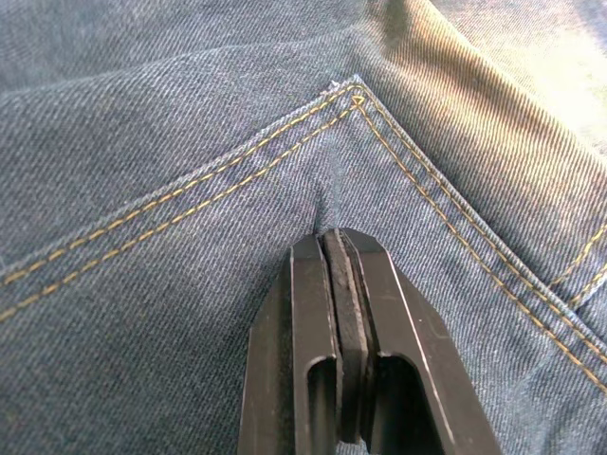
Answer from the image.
**Question:** What's the length of the vector from the spot at x=579, y=30 to the spot at x=294, y=195 (inches)? Just the number.
**Answer:** 5.9

**Question:** Depth of the spot at x=417, y=179 from the viewer (inches)? Just the number.
**Answer:** 4.1

**Question:** Ranking the spot at x=579, y=30 and the spot at x=294, y=195 by distance from the camera, which comes out farther?
**Answer:** spot at x=579, y=30

**Question:** Using depth, how far is the spot at x=256, y=171 from the spot at x=417, y=179 (inches)? Just the number.
**Answer:** 1.8

**Question:** Range to the spot at x=256, y=171 (inches)? Just the number.
**Answer:** 3.7

**Question:** Tell me the distance from the viewpoint to the spot at x=222, y=104. Measure in inches. Just the number.
**Answer:** 3.7

